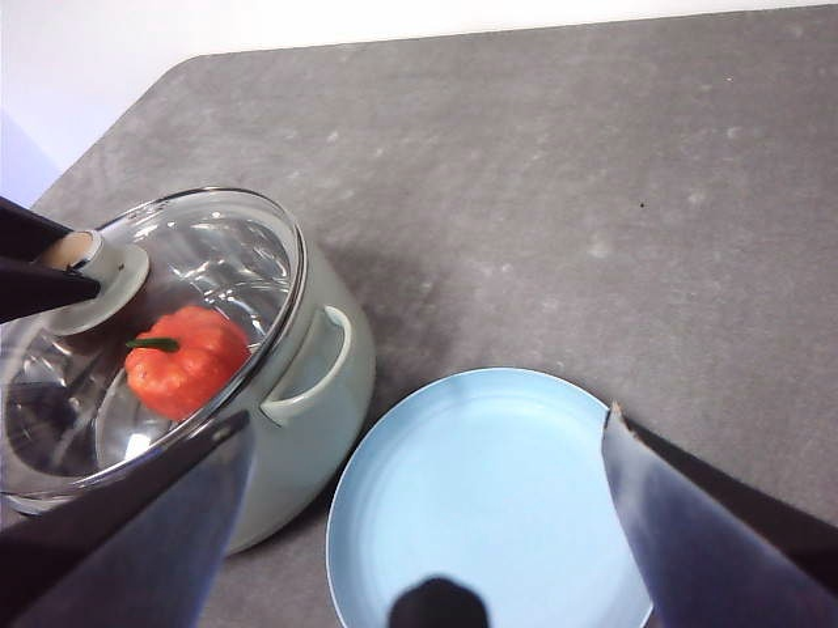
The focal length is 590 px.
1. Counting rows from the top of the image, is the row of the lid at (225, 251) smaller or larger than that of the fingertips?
Smaller.
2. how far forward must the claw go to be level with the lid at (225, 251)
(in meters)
About 0.334 m.
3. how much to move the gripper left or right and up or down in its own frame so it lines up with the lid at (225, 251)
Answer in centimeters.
15.9 cm left, then 5.1 cm down.
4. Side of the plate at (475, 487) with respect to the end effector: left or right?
Right.
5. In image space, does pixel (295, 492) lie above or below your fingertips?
Below.
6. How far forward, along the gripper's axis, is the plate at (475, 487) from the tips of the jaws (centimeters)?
About 20.0 cm.
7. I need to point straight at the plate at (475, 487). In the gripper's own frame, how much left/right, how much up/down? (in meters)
0.031 m right, then 0.172 m down.
